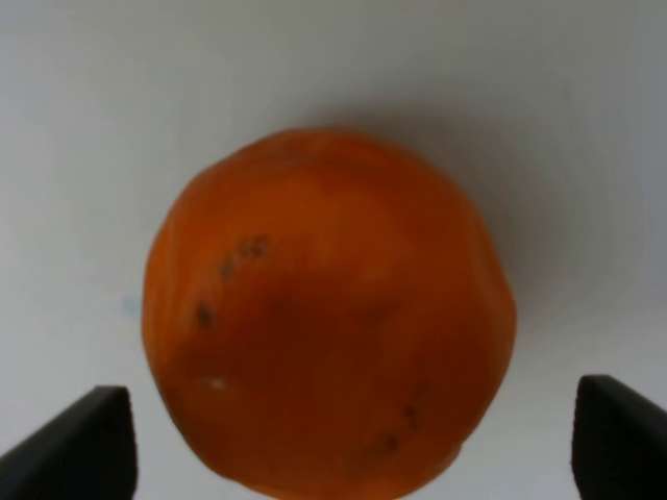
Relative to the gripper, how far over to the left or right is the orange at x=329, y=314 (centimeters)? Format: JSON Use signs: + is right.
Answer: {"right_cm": -0.5}
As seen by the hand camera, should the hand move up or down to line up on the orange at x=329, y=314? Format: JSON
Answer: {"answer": "up"}
